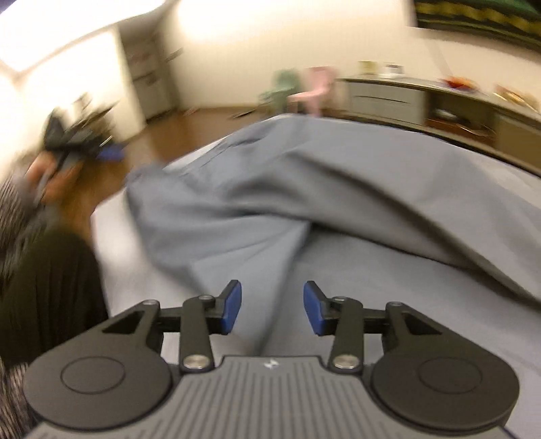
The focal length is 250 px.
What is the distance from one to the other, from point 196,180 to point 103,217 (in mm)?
240

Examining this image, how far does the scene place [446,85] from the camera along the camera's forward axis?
3.731ft

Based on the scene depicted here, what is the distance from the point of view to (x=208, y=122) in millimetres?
3115

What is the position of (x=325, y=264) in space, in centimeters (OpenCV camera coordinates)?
(5.0, 3.4, 22.5)

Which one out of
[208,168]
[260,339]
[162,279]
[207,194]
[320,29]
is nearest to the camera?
[260,339]

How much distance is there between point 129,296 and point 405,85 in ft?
5.62

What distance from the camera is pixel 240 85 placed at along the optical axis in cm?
305.9

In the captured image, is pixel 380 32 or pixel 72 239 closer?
pixel 72 239

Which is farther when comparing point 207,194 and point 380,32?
point 380,32

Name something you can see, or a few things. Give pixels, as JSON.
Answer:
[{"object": "dark sleeve", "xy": [44, 290]}]

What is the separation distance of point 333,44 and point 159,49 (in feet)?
14.32

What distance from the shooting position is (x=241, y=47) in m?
2.56

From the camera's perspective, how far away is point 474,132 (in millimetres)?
1034

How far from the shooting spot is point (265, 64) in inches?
98.61

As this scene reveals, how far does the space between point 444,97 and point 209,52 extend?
334.5 cm

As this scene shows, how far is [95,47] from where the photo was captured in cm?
256.2

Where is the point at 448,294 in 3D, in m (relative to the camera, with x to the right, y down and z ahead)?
(0.151, 0.057, 0.168)

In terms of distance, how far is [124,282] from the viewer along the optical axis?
0.975ft
